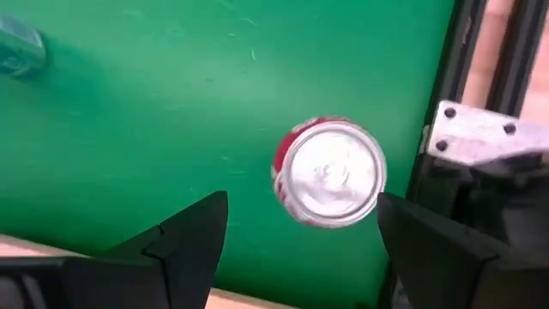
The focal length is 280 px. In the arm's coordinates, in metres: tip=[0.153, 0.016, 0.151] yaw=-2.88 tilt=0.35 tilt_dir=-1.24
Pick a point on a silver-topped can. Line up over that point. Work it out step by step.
Silver-topped can: pixel (328, 167)
Spot straight below the gripper: (298, 192)
Error right in the image: about 0.016 m
Error up in the image: about 0.012 m
Image right, in the arm's axes = (cos(yaw), sin(yaw)) = (cos(-2.88), sin(-2.88)) = (-0.966, -0.259)
Image up, in the arm's axes = (-sin(yaw), cos(yaw)) = (0.259, -0.966)
Move = error right * image right + error up * image up = 0.016 * (-0.966, -0.259) + 0.012 * (0.259, -0.966) = (-0.012, -0.016) m
Target = tip + move = (0.153, 0.016) + (-0.012, -0.016) = (0.141, 0.000) m
Length of the move = sqrt((-0.012)^2 + (-0.016)^2) = 0.02000 m
Lined up before the move (within 0.02 m)? 0.02000 >= 0.02, so no
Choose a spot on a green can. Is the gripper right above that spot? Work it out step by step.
Green can: pixel (21, 43)
Spot straight below the gripper: (298, 192)
Error right in the image: about -0.239 m
Error up in the image: about 0.118 m
Image right, in the arm's axes = (cos(yaw), sin(yaw)) = (cos(-2.88), sin(-2.88)) = (-0.966, -0.259)
Image up, in the arm's axes = (-sin(yaw), cos(yaw)) = (0.259, -0.966)
Move = error right * image right + error up * image up = -0.239 * (-0.966, -0.259) + 0.118 * (0.259, -0.966) = (0.261, -0.052) m
Target = tip + move = (0.153, 0.016) + (0.261, -0.052) = (0.414, -0.036) m
Length of the move = sqrt(0.261^2 + (-0.052)^2) = 0.266 m
Lined up (within 0.02 m)? 0.266 >= 0.02, so no
